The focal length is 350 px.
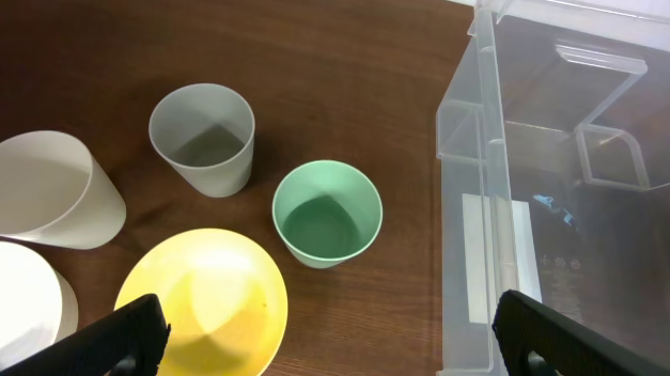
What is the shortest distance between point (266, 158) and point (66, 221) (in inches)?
6.83

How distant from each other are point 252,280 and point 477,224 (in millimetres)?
208

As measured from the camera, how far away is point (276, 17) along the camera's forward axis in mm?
435

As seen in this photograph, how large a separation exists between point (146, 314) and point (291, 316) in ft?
0.734

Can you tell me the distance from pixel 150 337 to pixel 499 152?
22.0 cm

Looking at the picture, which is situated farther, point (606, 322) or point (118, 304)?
point (606, 322)

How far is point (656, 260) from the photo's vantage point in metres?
0.356

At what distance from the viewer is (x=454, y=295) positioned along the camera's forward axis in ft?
1.023

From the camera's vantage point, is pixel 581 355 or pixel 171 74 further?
pixel 171 74

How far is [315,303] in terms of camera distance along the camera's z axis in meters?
0.302

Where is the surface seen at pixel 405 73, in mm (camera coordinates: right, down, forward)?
(86, -139, 422)

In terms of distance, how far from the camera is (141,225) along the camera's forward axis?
12.26 inches

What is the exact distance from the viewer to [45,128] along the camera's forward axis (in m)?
0.339

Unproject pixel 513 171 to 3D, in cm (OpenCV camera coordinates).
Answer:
(19.5, -1.8, 37.8)

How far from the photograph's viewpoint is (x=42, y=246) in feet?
0.967

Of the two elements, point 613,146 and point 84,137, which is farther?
point 613,146

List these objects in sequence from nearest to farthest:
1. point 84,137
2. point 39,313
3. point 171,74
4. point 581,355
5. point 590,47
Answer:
point 581,355
point 39,313
point 590,47
point 84,137
point 171,74

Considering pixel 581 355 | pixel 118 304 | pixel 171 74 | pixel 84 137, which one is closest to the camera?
pixel 581 355

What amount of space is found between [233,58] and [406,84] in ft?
0.675

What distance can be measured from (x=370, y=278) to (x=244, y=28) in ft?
1.080

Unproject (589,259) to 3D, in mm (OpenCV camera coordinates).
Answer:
(257, 72, 347)

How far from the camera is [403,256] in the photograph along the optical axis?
328mm

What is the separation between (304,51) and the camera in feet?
1.371
